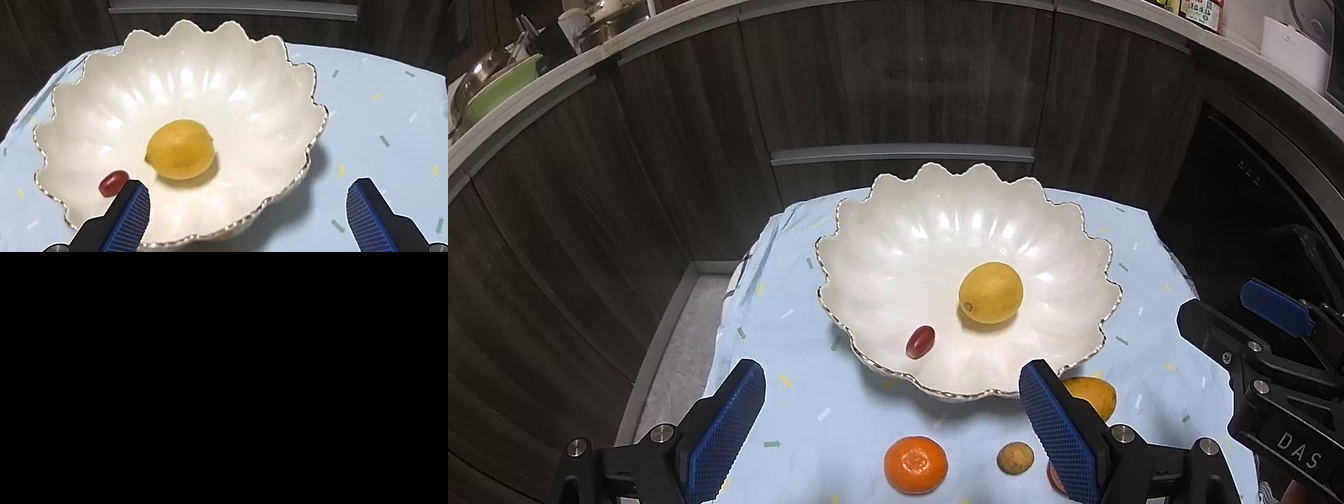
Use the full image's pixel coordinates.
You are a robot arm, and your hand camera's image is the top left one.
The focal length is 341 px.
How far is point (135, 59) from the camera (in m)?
0.403
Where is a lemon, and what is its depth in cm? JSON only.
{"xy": [180, 149], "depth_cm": 28.6}
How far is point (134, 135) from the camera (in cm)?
36.7
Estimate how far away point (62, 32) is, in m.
0.861
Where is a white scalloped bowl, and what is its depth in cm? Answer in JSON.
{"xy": [88, 116], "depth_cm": 35.6}
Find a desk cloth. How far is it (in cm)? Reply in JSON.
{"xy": [387, 133], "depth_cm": 34.8}
